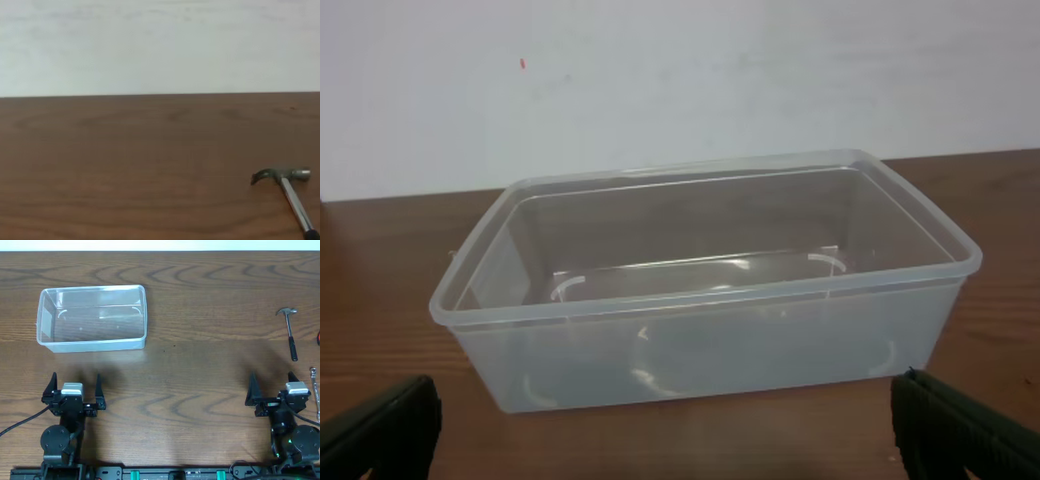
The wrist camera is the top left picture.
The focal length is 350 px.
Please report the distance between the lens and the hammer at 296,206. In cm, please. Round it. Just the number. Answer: 35
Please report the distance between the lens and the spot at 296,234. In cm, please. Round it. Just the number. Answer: 32
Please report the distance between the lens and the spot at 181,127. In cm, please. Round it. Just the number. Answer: 51
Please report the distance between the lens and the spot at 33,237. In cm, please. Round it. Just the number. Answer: 32
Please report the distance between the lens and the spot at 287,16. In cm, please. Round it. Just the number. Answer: 55
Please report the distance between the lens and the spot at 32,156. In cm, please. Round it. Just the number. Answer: 45
